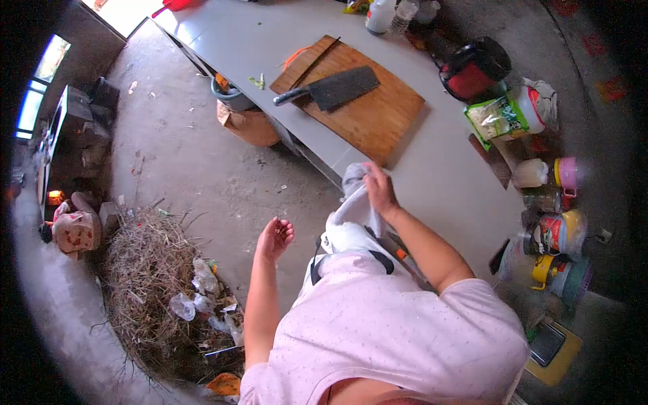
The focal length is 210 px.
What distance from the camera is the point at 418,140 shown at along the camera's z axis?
0.564m

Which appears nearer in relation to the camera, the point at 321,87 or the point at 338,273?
the point at 338,273

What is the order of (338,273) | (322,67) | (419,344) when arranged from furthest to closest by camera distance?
(322,67) → (338,273) → (419,344)

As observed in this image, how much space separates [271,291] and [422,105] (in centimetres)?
67.2

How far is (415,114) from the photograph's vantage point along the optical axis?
55.3cm

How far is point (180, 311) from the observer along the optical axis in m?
0.989

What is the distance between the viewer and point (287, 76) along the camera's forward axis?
52.4 centimetres

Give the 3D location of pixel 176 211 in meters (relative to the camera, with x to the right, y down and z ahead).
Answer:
(-1.142, 0.100, 1.251)

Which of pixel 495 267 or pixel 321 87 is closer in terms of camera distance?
pixel 321 87

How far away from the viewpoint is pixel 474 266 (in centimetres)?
59.8

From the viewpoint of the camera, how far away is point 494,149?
0.587m

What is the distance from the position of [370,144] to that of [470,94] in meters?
0.461

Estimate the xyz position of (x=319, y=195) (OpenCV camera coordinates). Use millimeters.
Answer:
(-54, -17, 1300)

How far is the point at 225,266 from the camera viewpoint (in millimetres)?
1289

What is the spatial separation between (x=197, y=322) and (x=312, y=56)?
170.3 cm

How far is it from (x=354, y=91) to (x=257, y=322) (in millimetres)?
616

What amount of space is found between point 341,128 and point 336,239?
0.381 meters

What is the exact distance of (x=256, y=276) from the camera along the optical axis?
0.420 meters

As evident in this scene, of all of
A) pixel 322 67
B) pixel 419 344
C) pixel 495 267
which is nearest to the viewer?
pixel 419 344

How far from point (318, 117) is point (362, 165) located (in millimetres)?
207

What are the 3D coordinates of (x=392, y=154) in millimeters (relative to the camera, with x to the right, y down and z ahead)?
(181, -122, 556)

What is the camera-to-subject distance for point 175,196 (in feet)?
4.111
